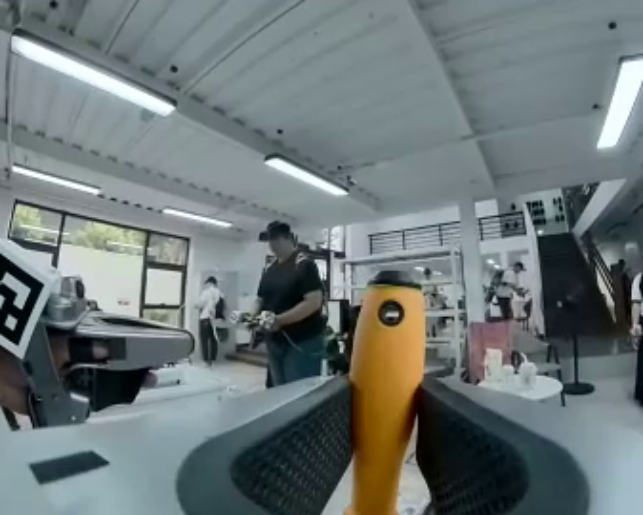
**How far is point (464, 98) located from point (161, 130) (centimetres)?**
309.1

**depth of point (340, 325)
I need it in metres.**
3.565

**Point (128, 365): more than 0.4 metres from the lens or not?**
No.

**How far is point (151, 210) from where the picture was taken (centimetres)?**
601.9

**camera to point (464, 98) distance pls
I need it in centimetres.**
208.6

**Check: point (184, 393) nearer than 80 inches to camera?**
Yes.

